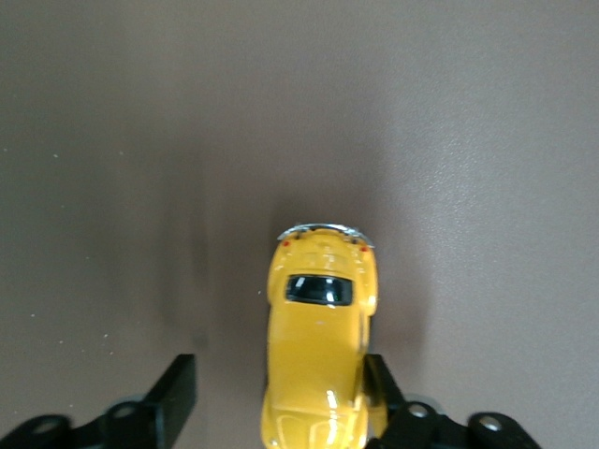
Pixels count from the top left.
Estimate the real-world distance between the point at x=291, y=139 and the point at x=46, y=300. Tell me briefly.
Close to 15.4 cm.
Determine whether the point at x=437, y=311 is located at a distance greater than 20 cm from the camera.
No.
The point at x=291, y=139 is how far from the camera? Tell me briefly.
Roughly 16.1 cm from the viewpoint.
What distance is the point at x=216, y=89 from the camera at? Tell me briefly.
The depth is 16.4 cm.
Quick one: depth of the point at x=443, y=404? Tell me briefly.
Close to 16.5 cm.
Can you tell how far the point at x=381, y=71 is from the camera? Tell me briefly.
It's 15.3 cm away.
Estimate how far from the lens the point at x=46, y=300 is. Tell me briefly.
I'd estimate 19.0 cm.
